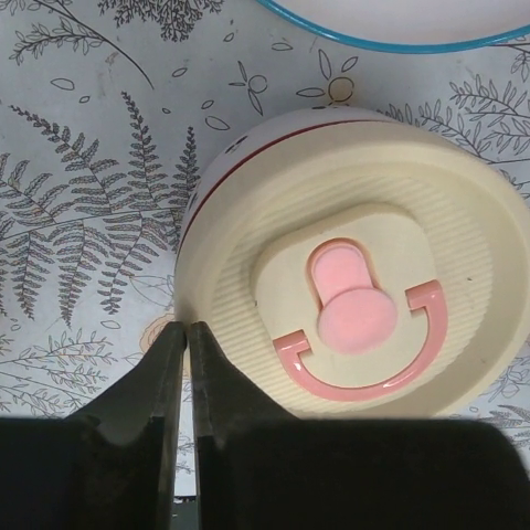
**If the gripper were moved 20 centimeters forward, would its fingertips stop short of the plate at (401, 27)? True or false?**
False

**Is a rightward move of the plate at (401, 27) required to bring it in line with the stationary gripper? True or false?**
False

